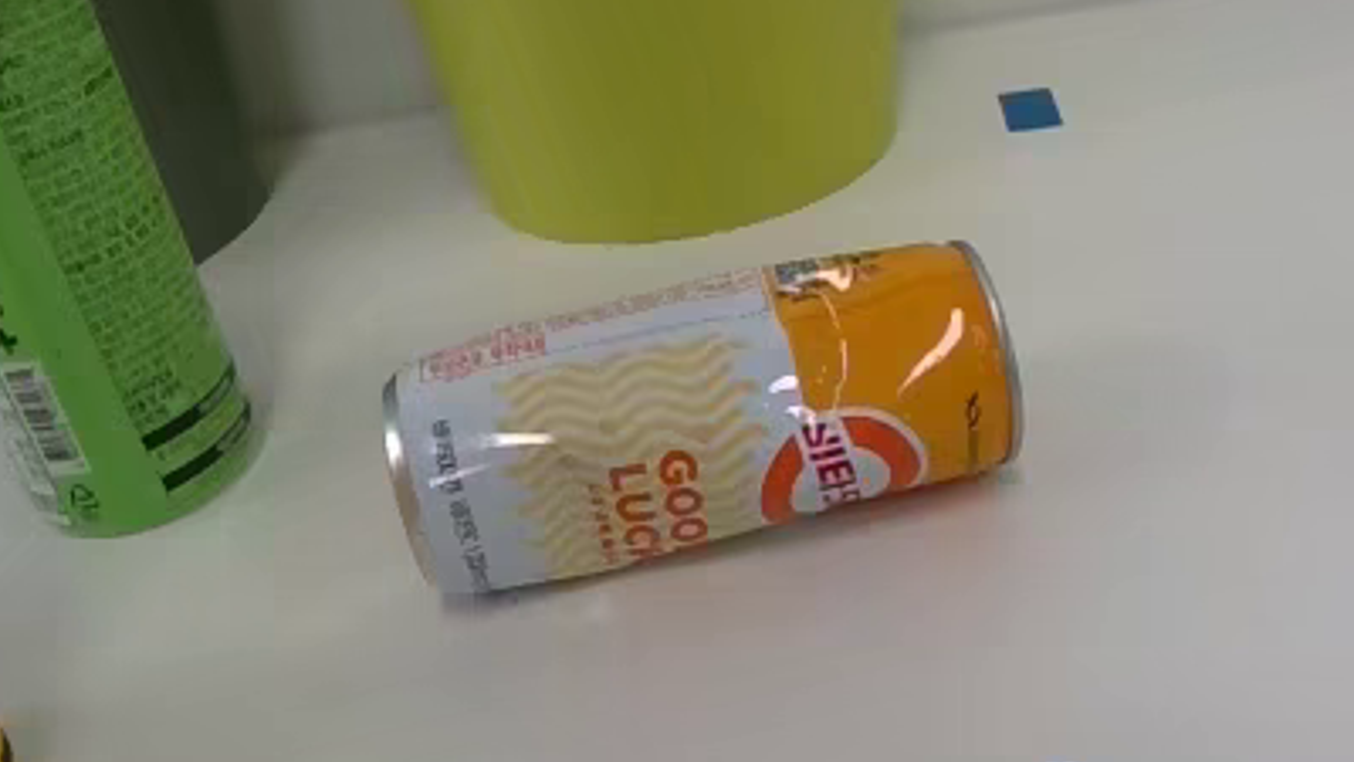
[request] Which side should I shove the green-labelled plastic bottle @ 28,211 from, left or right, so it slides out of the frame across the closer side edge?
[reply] right
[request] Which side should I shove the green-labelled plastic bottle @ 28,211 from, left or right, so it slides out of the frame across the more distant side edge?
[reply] left
